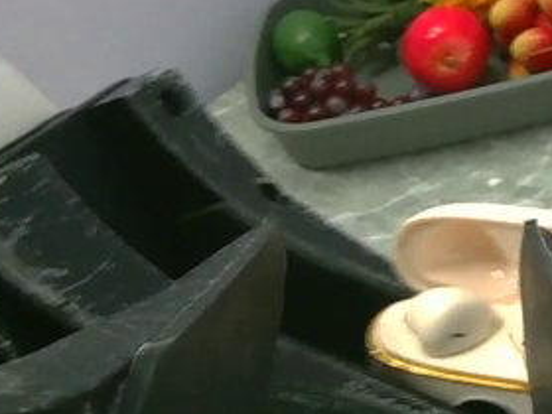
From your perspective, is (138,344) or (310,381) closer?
(138,344)

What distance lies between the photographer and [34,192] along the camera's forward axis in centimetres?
15.2

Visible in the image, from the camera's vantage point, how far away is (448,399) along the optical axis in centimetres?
15.3

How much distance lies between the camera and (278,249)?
154 millimetres

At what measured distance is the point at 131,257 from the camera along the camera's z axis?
15.7 centimetres

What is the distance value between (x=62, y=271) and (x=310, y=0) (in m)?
0.686

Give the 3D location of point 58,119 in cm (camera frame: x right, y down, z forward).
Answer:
(-4.7, -2.0, 18.1)

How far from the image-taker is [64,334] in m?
0.144

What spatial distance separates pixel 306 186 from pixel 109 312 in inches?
20.77

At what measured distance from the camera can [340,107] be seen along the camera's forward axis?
652 mm

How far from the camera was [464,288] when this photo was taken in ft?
0.534

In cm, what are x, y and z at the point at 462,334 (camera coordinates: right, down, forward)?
(3.7, 2.5, 15.1)

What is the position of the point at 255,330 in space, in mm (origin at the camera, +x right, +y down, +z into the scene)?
(-3, 21, 138)

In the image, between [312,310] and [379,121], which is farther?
[379,121]

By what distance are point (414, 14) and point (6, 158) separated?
1.972ft

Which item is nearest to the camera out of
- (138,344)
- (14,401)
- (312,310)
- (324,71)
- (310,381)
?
(14,401)

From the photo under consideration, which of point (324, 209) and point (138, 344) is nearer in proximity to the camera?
point (138, 344)

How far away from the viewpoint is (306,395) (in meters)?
0.153

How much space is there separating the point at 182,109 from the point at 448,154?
48.1 cm

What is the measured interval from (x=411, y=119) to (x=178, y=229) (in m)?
0.450

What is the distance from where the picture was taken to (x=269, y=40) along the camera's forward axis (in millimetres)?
761

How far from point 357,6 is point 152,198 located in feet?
1.948

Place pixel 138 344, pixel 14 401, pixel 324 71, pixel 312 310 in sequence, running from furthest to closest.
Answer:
pixel 324 71 → pixel 312 310 → pixel 138 344 → pixel 14 401
